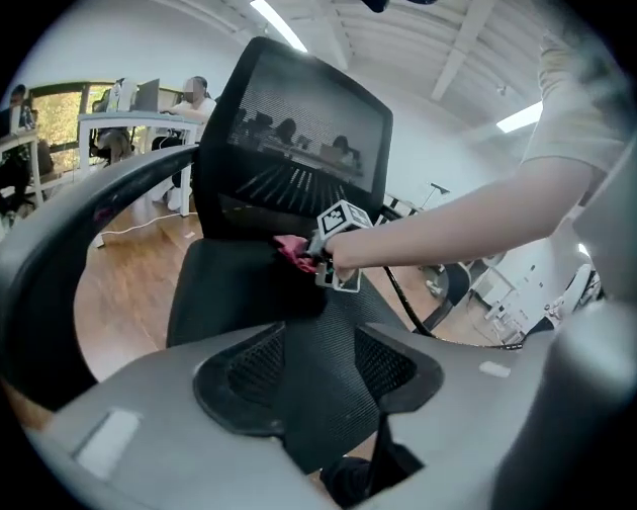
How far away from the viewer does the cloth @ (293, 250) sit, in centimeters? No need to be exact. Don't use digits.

Thirty-six centimetres.

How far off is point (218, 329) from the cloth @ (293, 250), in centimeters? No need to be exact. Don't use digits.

Twenty-two centimetres.

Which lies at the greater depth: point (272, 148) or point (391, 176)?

Point (391, 176).

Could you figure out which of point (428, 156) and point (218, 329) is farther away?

Point (428, 156).

